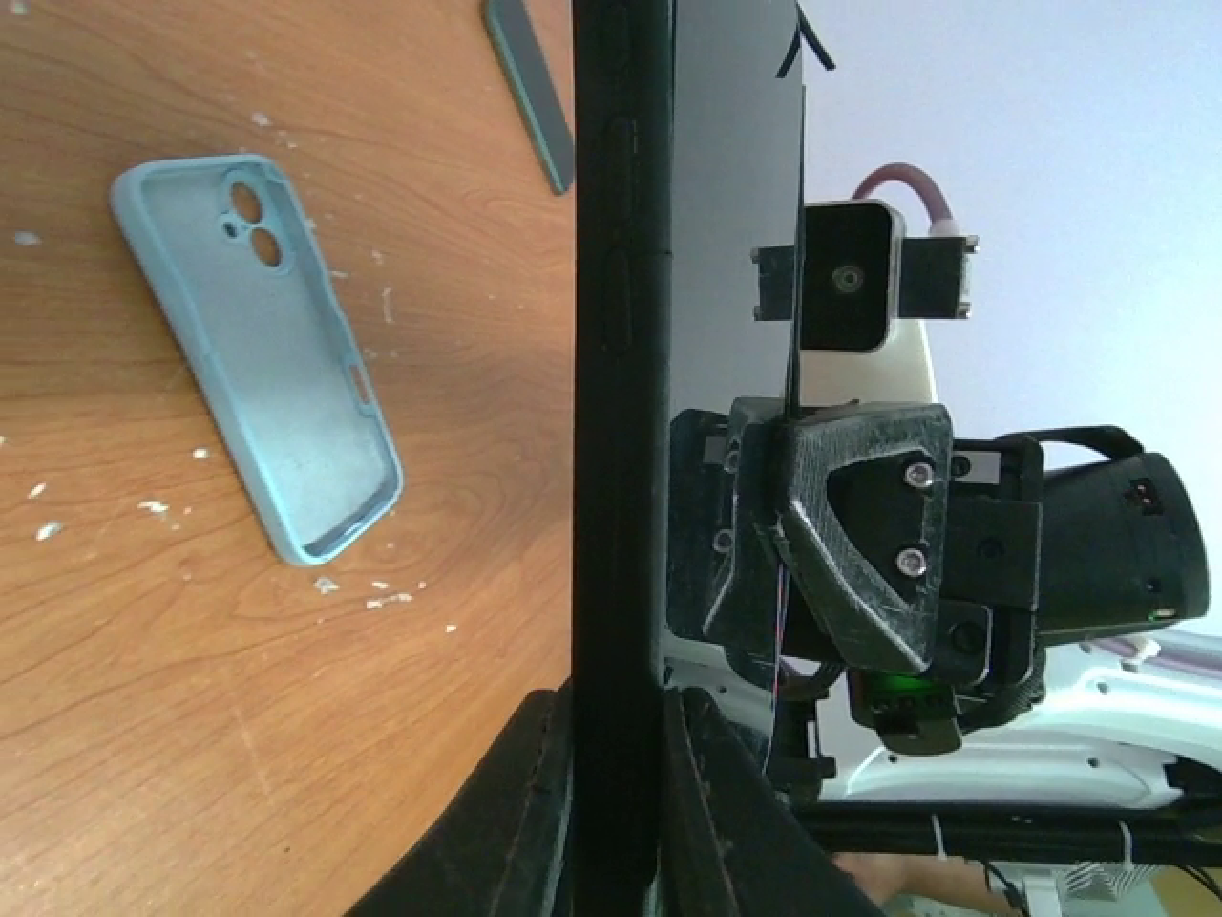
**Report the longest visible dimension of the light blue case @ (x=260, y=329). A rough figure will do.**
About 6 inches.

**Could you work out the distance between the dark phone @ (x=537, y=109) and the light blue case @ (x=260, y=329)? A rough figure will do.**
About 15 inches.

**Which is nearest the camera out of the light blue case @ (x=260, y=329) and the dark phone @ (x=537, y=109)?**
The light blue case.

